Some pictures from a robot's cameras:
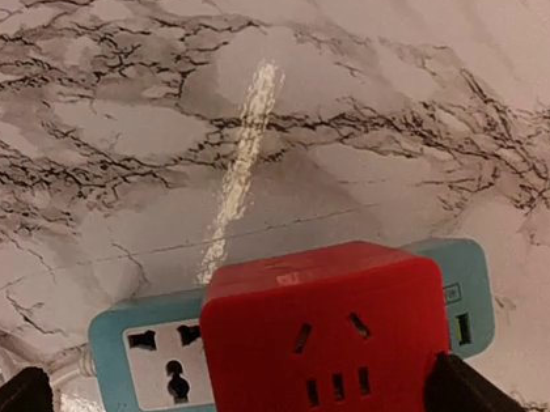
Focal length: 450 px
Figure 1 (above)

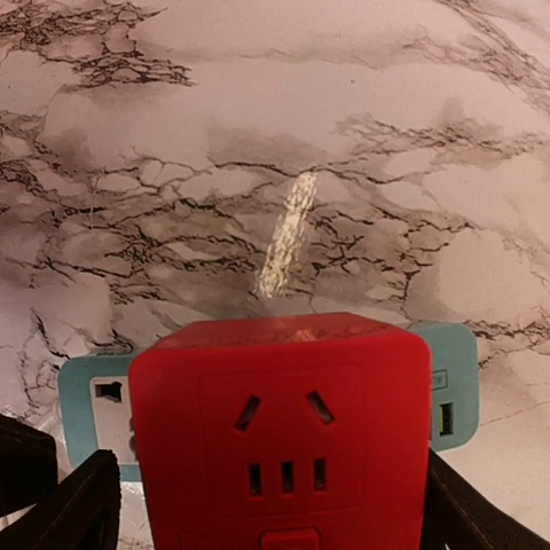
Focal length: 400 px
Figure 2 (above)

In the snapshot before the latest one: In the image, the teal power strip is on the left.
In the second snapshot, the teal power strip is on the right.
